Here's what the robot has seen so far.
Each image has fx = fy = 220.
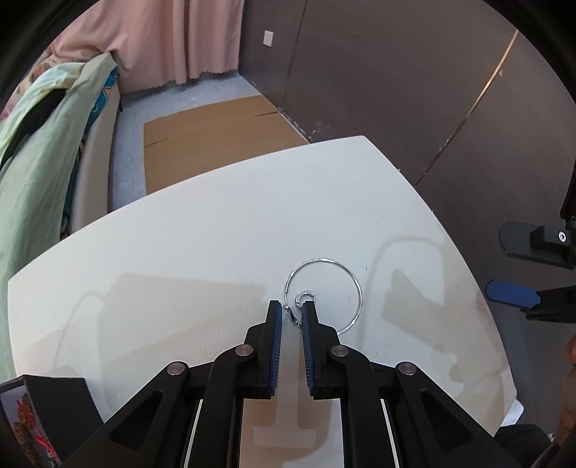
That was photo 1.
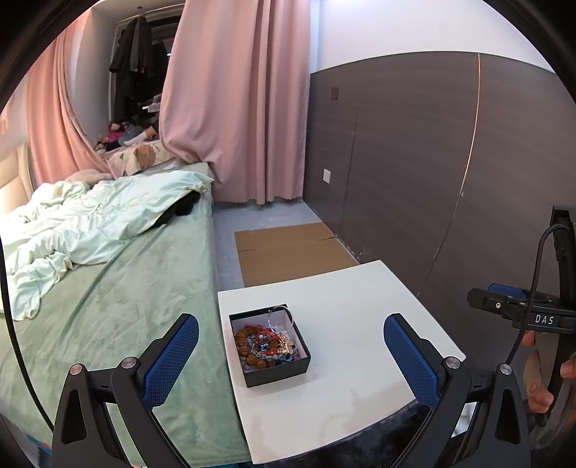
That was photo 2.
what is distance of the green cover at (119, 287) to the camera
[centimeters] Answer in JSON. {"value_cm": 44.7}
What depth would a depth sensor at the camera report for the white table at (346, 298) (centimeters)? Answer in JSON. {"value_cm": 48.4}
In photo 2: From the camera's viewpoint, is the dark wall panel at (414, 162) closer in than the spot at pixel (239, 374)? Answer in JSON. {"value": false}
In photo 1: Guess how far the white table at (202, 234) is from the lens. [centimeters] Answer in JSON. {"value_cm": 14.1}
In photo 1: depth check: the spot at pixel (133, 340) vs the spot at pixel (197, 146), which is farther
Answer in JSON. {"value": "spot at pixel (197, 146)"}
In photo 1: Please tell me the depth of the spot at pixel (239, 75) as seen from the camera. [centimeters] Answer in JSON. {"value_cm": 116.0}
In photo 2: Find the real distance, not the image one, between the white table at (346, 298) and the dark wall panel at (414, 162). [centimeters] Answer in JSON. {"value_cm": 68.6}
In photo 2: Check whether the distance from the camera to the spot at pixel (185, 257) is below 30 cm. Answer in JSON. {"value": false}
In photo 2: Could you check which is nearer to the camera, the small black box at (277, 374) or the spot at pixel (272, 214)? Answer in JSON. {"value": "small black box at (277, 374)"}
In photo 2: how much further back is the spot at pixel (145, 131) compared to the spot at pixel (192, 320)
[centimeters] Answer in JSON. {"value_cm": 141.7}
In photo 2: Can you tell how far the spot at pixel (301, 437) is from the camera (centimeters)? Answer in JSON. {"value_cm": 23.7}
